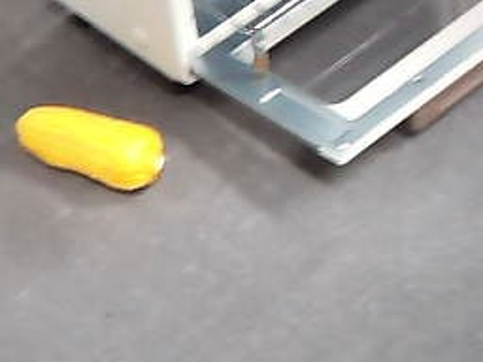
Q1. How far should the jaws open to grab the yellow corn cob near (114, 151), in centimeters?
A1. 4.5 cm

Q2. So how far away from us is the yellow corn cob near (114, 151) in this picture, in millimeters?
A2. 603 mm

